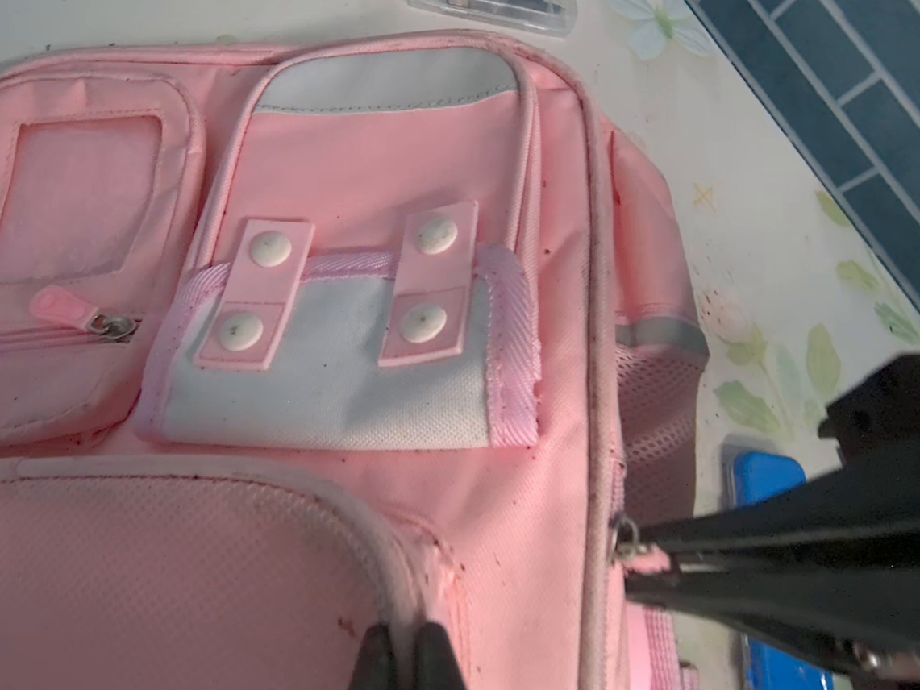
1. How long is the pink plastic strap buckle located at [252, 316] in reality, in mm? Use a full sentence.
End to end, the pink plastic strap buckle located at [252, 316] spans about 55 mm.
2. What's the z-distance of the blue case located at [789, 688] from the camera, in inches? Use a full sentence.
From the viewpoint of this photo, the blue case located at [789, 688] is 12.2 in away.
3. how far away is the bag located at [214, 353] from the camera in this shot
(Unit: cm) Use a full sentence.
The camera sees the bag located at [214, 353] at a depth of 17.0 cm.
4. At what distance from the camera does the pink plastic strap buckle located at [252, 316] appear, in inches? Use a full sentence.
Measured from the camera, the pink plastic strap buckle located at [252, 316] is 6.8 in away.
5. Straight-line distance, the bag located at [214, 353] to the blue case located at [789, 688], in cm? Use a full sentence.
Taking depth into account, the bag located at [214, 353] and the blue case located at [789, 688] are 36.3 cm apart.
